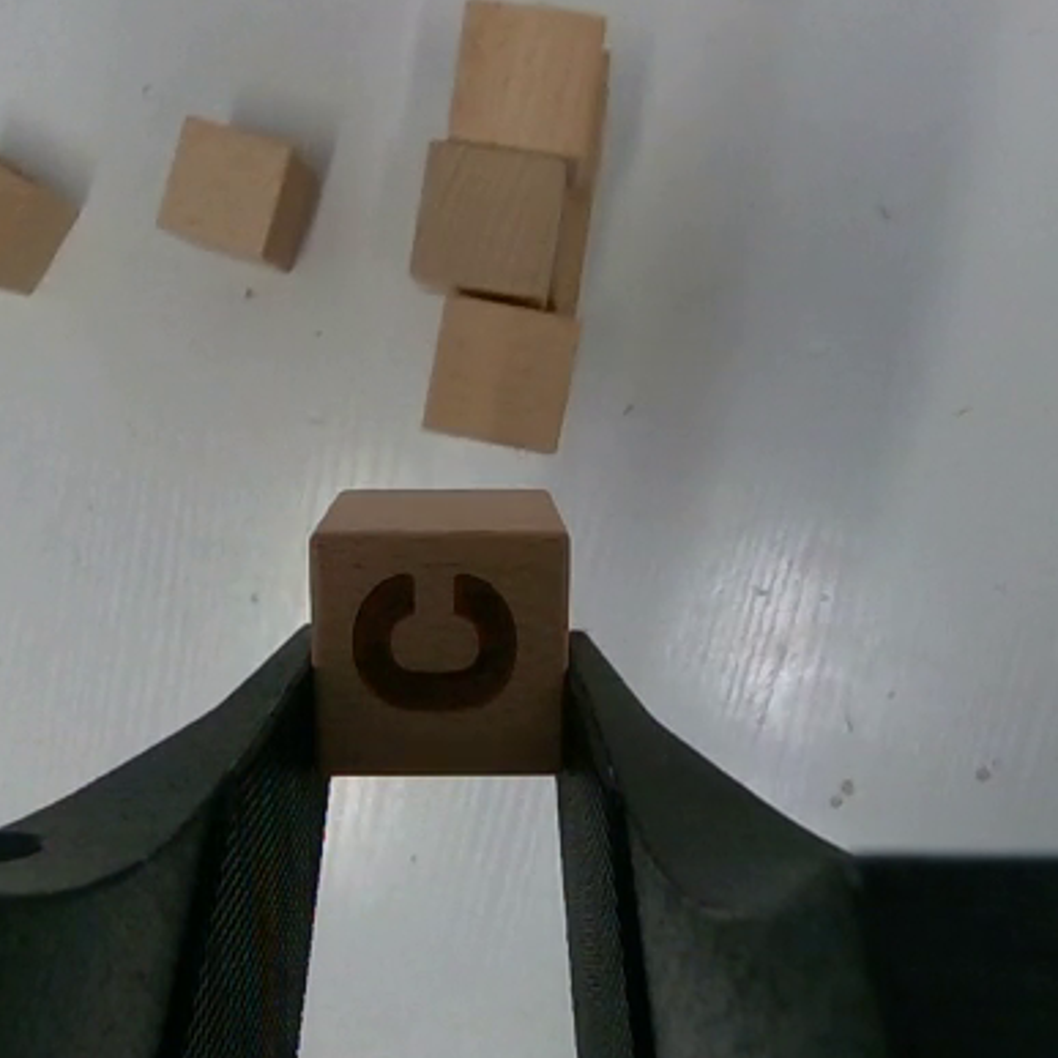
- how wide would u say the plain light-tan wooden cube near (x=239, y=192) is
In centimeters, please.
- 3.9 centimeters
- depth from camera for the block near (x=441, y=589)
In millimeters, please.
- 126 millimeters
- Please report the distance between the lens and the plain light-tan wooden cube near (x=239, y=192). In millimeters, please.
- 273 millimeters
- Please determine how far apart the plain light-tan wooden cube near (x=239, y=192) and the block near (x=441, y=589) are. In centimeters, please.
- 18.3 centimeters
